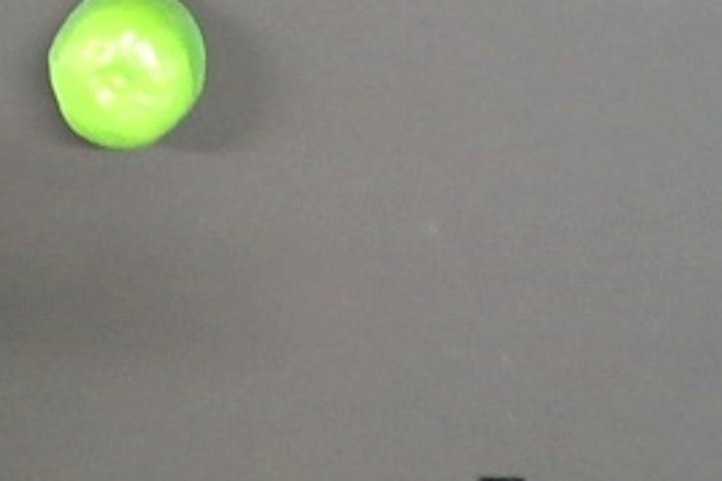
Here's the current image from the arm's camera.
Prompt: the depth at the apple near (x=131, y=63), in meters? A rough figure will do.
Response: about 0.47 meters

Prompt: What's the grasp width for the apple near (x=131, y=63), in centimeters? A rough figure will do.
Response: about 8 centimeters

